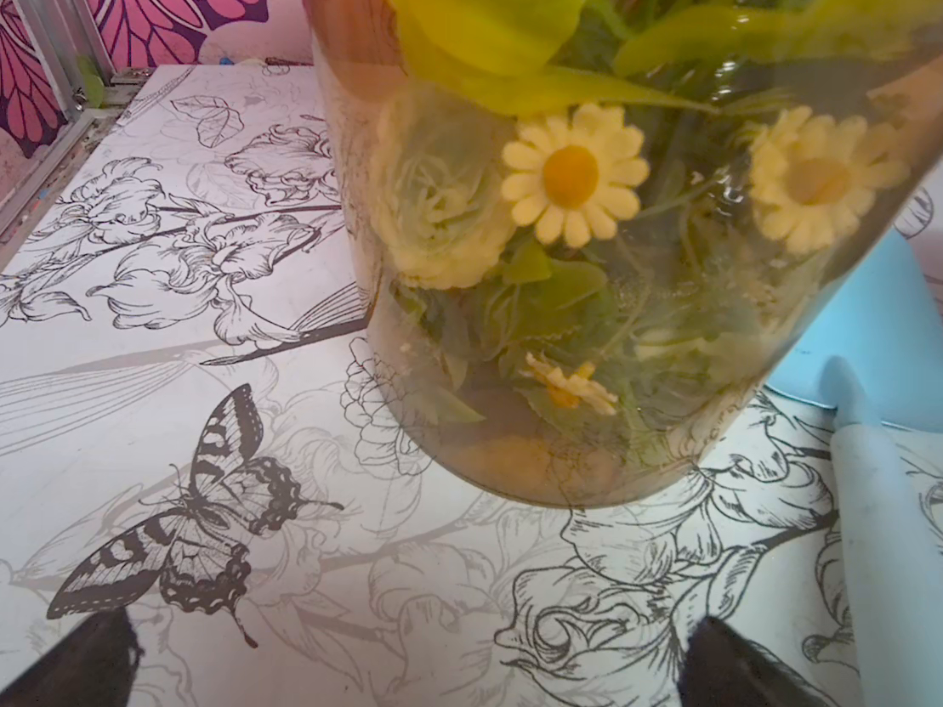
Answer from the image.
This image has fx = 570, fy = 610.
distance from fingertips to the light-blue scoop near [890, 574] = 13.8 centimeters
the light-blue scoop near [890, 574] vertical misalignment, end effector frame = down 3.5 centimeters
